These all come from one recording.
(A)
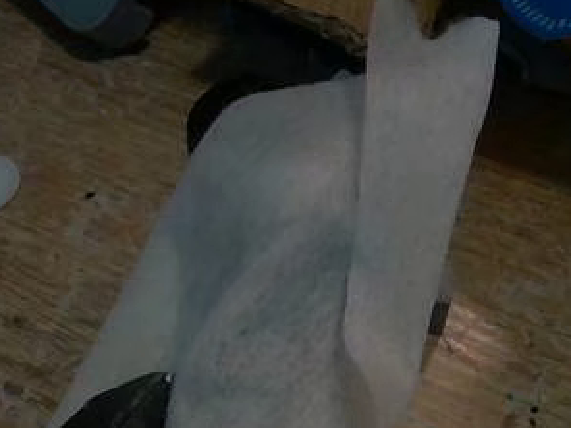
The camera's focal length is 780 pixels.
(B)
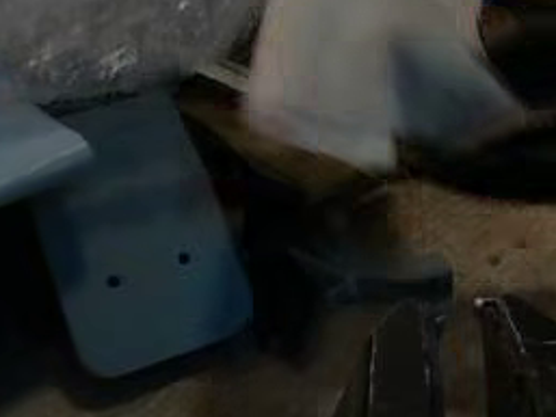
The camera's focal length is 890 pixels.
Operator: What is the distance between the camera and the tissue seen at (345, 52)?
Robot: 18.1 centimetres
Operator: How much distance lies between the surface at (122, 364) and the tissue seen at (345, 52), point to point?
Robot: 12.6 centimetres
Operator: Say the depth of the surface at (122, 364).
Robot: 26.2 centimetres
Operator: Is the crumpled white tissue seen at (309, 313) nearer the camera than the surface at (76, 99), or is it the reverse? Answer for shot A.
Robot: The crumpled white tissue seen at (309, 313)
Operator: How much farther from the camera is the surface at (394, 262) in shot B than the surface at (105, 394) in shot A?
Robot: 19.7 centimetres
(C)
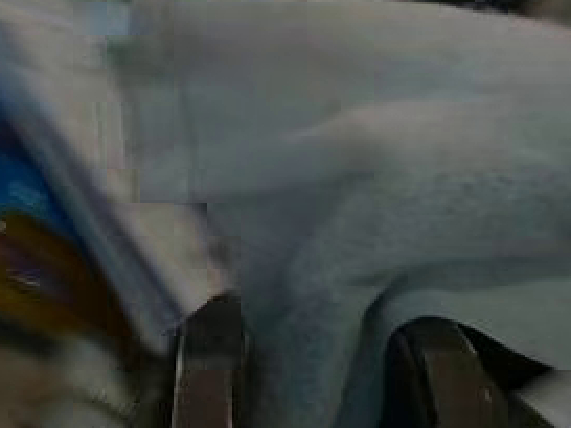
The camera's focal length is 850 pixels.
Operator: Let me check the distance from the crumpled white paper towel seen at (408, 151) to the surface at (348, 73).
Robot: 1.4 centimetres
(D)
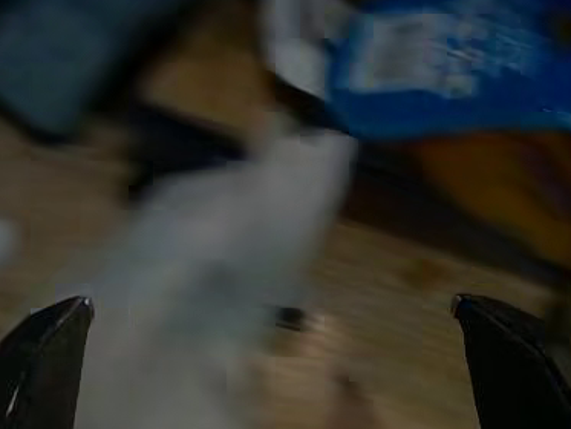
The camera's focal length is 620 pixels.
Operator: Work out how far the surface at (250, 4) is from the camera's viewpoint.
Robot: 24.3 centimetres
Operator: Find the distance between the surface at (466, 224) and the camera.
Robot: 23.1 centimetres
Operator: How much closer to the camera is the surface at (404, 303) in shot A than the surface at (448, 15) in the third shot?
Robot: 2.4 centimetres
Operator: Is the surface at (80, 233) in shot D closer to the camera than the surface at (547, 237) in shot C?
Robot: No
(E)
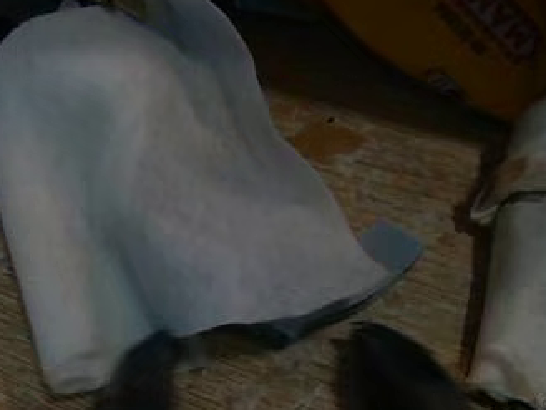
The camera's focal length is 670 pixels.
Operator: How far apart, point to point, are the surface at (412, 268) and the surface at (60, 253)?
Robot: 7.6 centimetres
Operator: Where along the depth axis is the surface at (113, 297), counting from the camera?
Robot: 11.3 centimetres
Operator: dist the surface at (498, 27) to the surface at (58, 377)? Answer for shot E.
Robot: 12.9 centimetres
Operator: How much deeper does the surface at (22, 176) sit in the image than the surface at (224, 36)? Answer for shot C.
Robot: 12.5 centimetres
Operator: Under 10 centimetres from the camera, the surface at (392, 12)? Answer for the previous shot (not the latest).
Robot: No
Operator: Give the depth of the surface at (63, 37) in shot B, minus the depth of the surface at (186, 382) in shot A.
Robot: 11.6 centimetres
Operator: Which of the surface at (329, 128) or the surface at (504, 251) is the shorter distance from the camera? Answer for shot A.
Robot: The surface at (329, 128)
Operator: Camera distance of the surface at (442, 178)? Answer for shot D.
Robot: 21.7 centimetres
